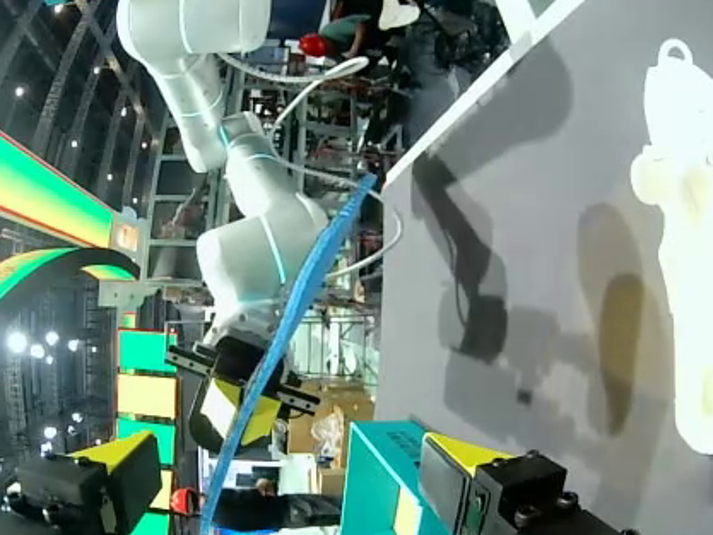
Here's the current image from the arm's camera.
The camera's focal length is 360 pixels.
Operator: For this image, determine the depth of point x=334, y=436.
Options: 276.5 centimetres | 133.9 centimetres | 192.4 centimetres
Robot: 276.5 centimetres
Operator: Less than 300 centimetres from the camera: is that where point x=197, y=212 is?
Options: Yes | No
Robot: Yes
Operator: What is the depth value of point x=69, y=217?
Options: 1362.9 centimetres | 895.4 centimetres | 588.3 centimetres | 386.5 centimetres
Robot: 386.5 centimetres
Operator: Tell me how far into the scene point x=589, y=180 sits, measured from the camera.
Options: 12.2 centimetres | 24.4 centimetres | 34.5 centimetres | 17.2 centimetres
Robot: 34.5 centimetres
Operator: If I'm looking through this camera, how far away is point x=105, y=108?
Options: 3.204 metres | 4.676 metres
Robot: 4.676 metres
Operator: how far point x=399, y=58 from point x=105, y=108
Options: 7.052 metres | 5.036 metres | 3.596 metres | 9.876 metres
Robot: 5.036 metres
